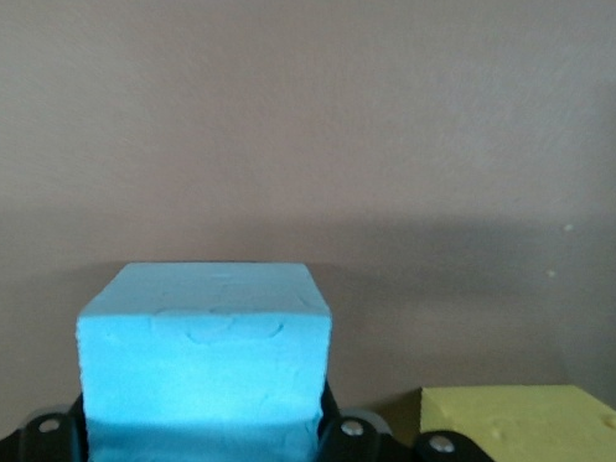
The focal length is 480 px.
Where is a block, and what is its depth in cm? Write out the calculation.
Location: (203, 354)
Opposite edges: (82, 382), (324, 382)
Size in pixels = 324 - 82 = 242 px
Real size ~ 5.9 cm
Distance from the camera = focal length * real size / size in pixels = 480 * 5.9 / 242 = 11.7 cm
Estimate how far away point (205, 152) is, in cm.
18.1
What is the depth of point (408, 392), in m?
0.193
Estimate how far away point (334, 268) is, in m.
0.187
